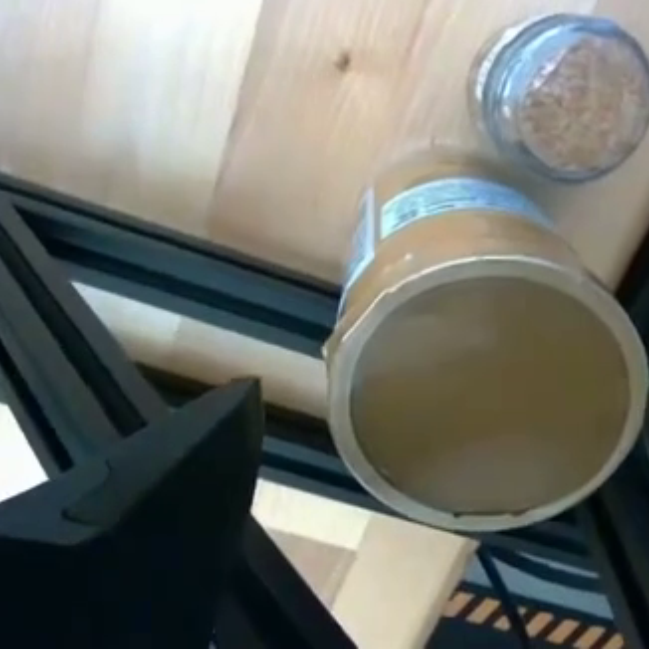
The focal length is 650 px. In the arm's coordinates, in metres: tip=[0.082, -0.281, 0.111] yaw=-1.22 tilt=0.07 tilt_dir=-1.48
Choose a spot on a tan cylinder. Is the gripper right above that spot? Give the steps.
Tan cylinder: pixel (484, 363)
Where the gripper would land: (432, 383)
Offset right in the image ≈ 0.009 m
Offset up in the image ≈ 0.004 m
Image right, in the arm's axes = (cos(yaw), sin(yaw)) = (cos(-1.22), sin(-1.22)) = (0.344, -0.939)
Image up, in the arm's axes = (-sin(yaw), cos(yaw)) = (0.939, 0.344)
Move = offset right · image right + offset up · image up = 0.009 · (0.344, -0.939) + 0.004 · (0.939, 0.344) = (0.007, -0.007) m
Goal = tip + move = (0.082, -0.281) + (0.007, -0.007) = (0.089, -0.288) m
Length of the move = √(0.007² + (-0.007)²) = 0.010 m
Lined up (within 0.02 m)? 0.010 < 0.02, so yes
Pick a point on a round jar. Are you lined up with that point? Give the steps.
Round jar: pixel (564, 94)
Where the gripper would land: (432, 383)
Offset right in the image ≈ 0.037 m
Offset up in the image ≈ 0.048 m
Image right, in the arm's axes = (cos(yaw), sin(yaw)) = (cos(-1.22), sin(-1.22)) = (0.344, -0.939)
Image up, in the arm's axes = (-sin(yaw), cos(yaw)) = (0.939, 0.344)
Move = offset right · image right + offset up · image up = 0.037 · (0.344, -0.939) + 0.048 · (0.939, 0.344) = (0.058, -0.018) m
Goal = tip + move = (0.082, -0.281) + (0.058, -0.018) = (0.140, -0.299) m
Length of the move = √(0.058² + (-0.018)²) = 0.061 m
Lined up (within 0.02 m)? 0.061 ≥ 0.02, so no
